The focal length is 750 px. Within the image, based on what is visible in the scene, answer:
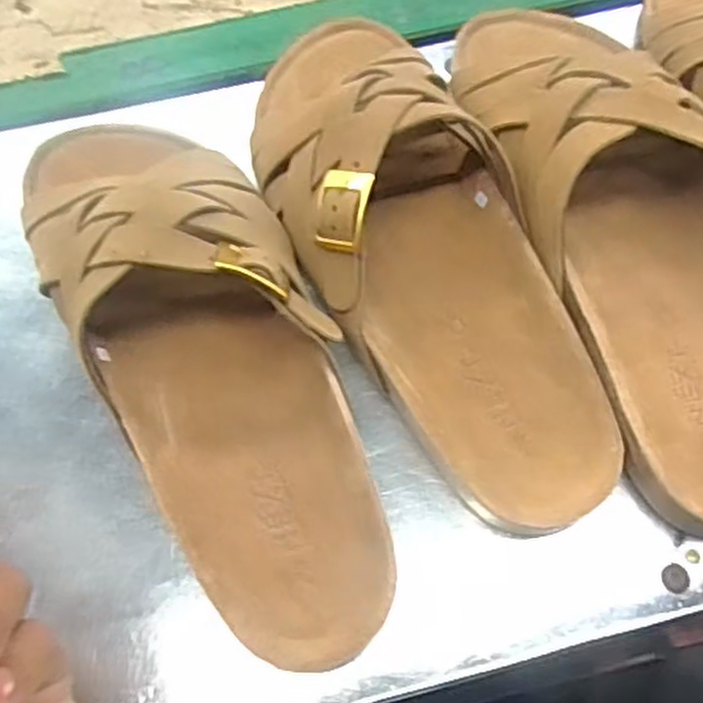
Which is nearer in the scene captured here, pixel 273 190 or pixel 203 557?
pixel 203 557

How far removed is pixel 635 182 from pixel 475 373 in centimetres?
12.1

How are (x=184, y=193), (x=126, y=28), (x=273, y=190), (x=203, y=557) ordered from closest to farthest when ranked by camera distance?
(x=203, y=557) < (x=184, y=193) < (x=273, y=190) < (x=126, y=28)

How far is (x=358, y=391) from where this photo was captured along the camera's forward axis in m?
0.32

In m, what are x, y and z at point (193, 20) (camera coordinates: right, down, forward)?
(-0.088, -0.184, 0.417)

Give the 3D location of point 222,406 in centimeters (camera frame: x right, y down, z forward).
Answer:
(-5.2, 2.2, 30.2)

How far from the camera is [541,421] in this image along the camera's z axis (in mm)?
299

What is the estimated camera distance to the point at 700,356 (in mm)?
308

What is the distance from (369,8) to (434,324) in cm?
20.7

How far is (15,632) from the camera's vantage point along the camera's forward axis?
0.21 m

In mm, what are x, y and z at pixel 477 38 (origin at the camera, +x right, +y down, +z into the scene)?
(64, -158, 378)

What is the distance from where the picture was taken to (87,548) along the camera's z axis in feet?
0.97

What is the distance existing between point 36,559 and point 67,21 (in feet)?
0.97

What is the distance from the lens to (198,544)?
272 millimetres

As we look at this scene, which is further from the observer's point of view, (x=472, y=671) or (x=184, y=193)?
(x=184, y=193)

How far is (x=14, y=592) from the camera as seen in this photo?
210 mm

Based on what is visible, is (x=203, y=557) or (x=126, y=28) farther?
(x=126, y=28)

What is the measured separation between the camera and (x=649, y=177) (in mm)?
344

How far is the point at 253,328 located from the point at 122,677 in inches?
5.67

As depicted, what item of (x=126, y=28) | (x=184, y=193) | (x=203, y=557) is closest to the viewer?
(x=203, y=557)

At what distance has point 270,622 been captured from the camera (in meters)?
0.27

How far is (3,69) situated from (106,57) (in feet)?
0.18
